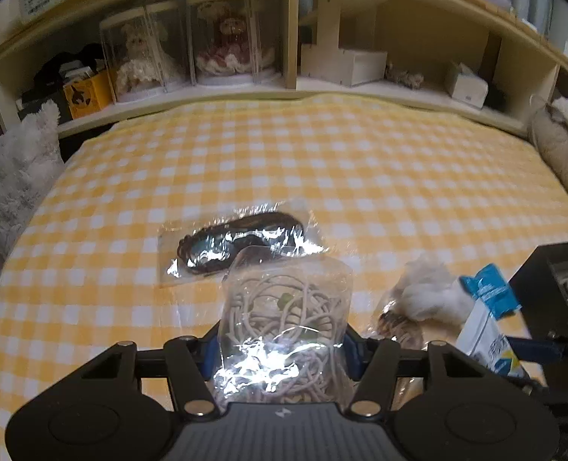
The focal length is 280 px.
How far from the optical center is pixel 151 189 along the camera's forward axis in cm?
31.8

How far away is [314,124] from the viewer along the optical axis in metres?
0.43

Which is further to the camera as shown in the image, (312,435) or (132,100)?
(132,100)

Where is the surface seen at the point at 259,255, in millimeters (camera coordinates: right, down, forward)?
(-22, 23, 256)

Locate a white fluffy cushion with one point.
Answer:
[14,180]

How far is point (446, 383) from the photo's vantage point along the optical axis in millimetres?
61

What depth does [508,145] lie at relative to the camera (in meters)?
0.48

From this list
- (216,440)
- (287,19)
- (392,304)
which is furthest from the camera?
(287,19)

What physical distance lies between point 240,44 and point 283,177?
35.0 centimetres

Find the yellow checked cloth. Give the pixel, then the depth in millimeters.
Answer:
[321, 154], 383 millimeters

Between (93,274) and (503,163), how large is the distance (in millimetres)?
677

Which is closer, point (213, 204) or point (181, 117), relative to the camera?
point (213, 204)

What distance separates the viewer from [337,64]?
50.5cm

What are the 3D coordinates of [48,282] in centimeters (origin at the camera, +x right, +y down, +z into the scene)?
(-25.0, 4.7, 21.7)

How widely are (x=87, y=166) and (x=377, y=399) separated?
47.3 cm

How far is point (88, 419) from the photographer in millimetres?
42

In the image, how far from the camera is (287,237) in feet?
0.90

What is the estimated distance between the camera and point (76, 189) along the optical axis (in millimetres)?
319

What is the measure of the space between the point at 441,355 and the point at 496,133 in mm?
681

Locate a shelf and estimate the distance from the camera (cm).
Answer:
(294, 41), 43.2 cm
